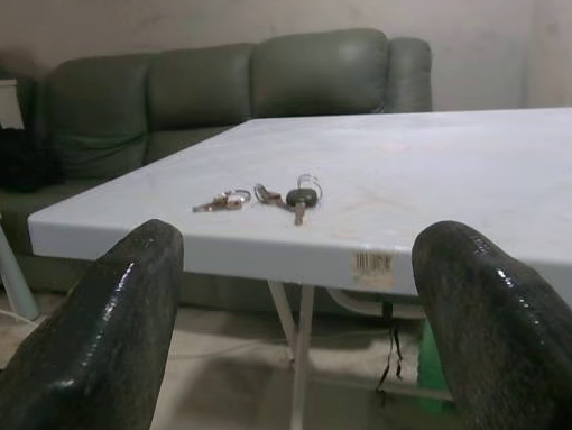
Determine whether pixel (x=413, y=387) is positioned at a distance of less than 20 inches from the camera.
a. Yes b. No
b.
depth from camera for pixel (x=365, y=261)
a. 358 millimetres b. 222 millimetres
a.
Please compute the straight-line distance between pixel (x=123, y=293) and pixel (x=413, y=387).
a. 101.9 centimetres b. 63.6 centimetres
a.
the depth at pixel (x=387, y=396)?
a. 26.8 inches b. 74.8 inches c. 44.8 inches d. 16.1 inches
c.
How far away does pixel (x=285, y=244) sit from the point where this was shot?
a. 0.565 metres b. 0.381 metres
b.
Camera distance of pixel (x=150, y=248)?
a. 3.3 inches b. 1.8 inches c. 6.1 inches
a.
